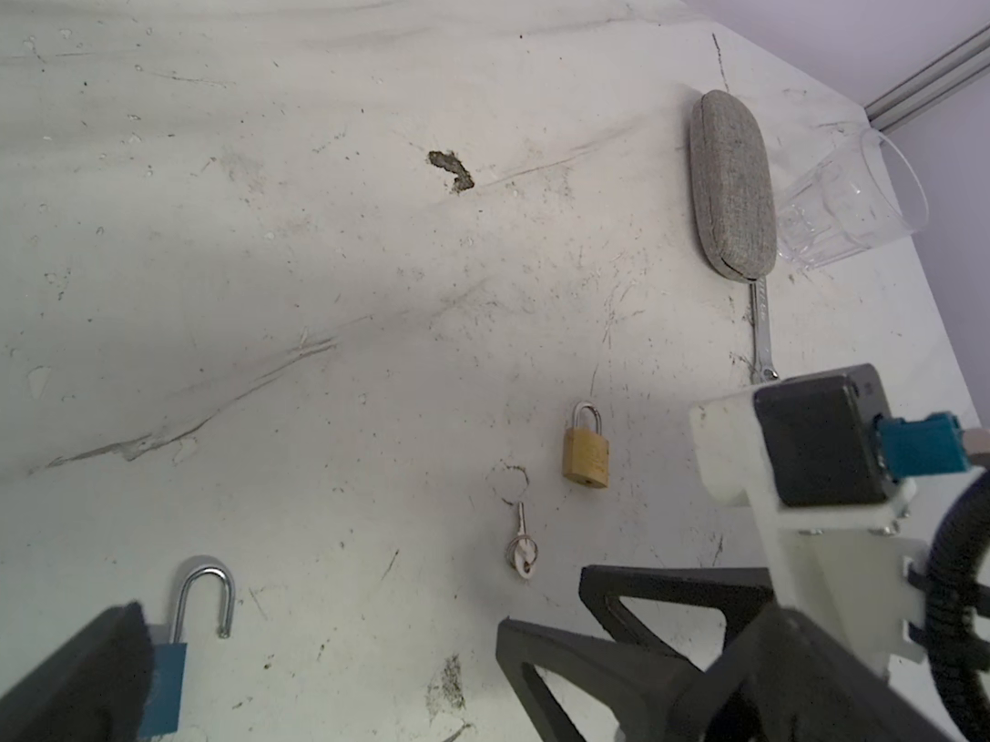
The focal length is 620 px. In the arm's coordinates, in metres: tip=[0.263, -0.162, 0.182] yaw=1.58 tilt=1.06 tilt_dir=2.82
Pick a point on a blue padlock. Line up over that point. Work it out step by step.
Blue padlock: at (168, 701)
Spot straight below the gripper: (220, 660)
Error right in the image ≈ -0.016 m
Error up in the image ≈ -0.011 m
Image right, in the arm's axes = (cos(yaw), sin(yaw)) = (cos(1.58), sin(1.58)) = (-0.009, 1.000)
Image up, in the arm's axes = (-sin(yaw), cos(yaw)) = (-1.000, -0.009)
Move = error right × image right + error up × image up = -0.016 × (-0.009, 1.000) + (-0.011) × (-1.000, -0.009) = (0.011, -0.016) m
New position = tip + move = (0.263, -0.162) + (0.011, -0.016) = (0.274, -0.178) m
Length of the move = √(0.011² + (-0.016)²) = 0.019 m
Lined up to begin with (within 0.02 m)? 0.019 < 0.02, so yes
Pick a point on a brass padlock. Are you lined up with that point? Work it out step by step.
Brass padlock: at (586, 447)
Spot straight below the gripper: (220, 660)
Error right in the image ≈ 0.168 m
Error up in the image ≈ 0.091 m
Image right, in the arm's axes = (cos(yaw), sin(yaw)) = (cos(1.58), sin(1.58)) = (-0.009, 1.000)
Image up, in the arm's axes = (-sin(yaw), cos(yaw)) = (-1.000, -0.009)
Move = error right × image right + error up × image up = 0.168 × (-0.009, 1.000) + 0.091 × (-1.000, -0.009) = (-0.093, 0.167) m
New position = tip + move = (0.263, -0.162) + (-0.093, 0.167) = (0.170, 0.005) m
Length of the move = √((-0.093)² + 0.167²) = 0.191 m
Lined up (within 0.02 m)? 0.191 ≥ 0.02, so no
